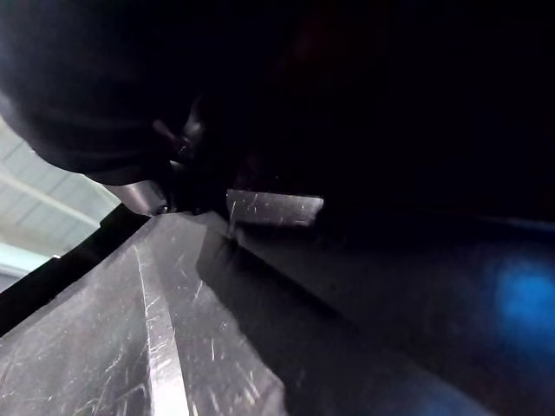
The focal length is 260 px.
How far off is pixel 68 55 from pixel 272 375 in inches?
2.77

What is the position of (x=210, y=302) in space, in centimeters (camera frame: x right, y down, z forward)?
(-2.0, 2.8, 8.8)

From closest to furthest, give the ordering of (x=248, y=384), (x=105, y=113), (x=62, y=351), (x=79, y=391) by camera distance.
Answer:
(x=105, y=113) < (x=248, y=384) < (x=79, y=391) < (x=62, y=351)

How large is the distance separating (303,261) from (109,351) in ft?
0.26

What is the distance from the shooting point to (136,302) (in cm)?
10.8

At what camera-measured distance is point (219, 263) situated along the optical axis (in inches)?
3.80

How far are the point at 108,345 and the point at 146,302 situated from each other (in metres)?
0.02

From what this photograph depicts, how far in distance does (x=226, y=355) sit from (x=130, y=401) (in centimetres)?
3.2

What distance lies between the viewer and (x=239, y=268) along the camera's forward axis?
8.9 cm

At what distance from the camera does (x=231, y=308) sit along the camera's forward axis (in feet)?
0.27

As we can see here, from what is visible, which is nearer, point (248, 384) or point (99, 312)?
point (248, 384)

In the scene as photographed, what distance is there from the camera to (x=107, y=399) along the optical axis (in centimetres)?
8.0

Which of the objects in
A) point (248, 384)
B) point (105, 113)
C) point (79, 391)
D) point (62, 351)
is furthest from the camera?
point (62, 351)

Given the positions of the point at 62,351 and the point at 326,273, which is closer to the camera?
the point at 326,273

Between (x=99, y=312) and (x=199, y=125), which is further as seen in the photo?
(x=99, y=312)

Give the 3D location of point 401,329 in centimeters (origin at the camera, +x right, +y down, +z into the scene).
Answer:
(2.7, 2.3, 5.5)

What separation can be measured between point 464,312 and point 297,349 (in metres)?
0.04

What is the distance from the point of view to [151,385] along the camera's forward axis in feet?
0.25

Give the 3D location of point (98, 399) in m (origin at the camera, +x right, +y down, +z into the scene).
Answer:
(-0.054, 0.056, 0.081)

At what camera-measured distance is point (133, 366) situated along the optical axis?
85mm

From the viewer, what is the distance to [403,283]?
5.9 centimetres

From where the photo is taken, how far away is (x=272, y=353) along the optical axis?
0.217 feet

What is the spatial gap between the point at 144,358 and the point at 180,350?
0.045 ft
